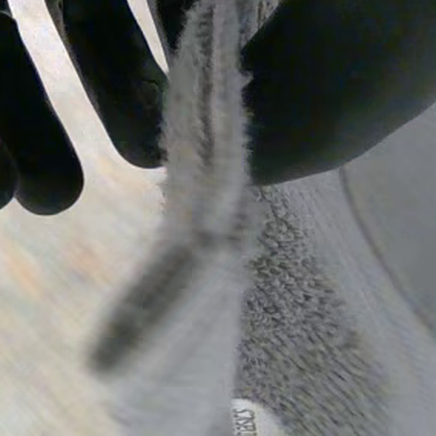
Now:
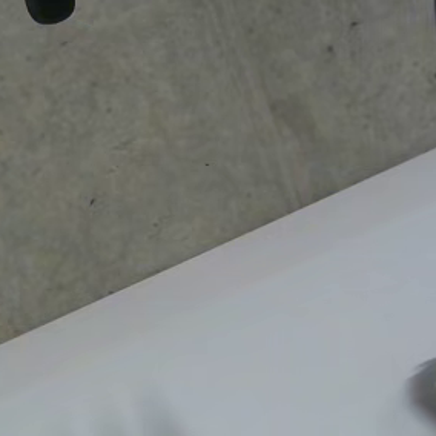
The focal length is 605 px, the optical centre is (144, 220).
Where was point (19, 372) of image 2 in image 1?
out of view
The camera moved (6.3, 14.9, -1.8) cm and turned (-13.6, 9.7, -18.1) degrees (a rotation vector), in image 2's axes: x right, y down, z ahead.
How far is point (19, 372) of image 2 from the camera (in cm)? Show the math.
Match in image 1: out of view, so can't triangulate
Estimated depth ≈ 53.9 cm
